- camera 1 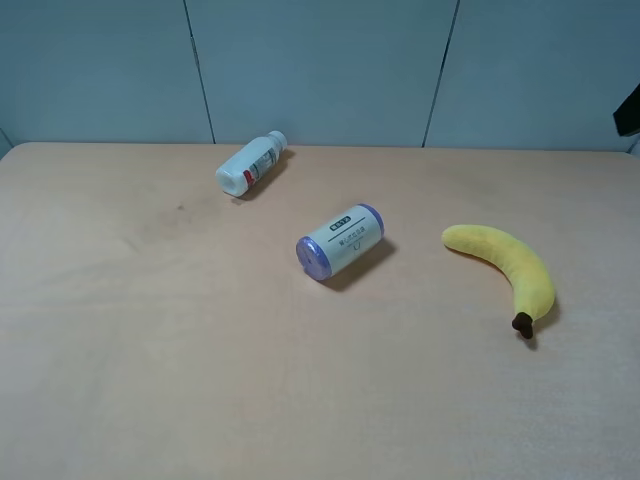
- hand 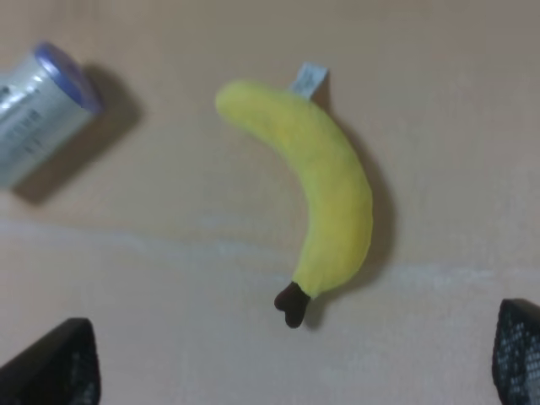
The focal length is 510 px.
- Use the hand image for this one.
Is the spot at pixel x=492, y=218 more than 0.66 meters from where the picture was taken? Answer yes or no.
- no
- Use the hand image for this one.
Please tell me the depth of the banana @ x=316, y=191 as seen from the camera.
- ~0.344 meters
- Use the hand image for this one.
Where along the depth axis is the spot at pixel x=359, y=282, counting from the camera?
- ~0.378 meters
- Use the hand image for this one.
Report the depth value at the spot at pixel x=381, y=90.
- ~0.383 meters
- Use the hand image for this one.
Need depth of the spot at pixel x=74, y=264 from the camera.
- ~0.404 meters
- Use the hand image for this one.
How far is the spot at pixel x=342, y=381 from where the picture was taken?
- ~0.374 meters
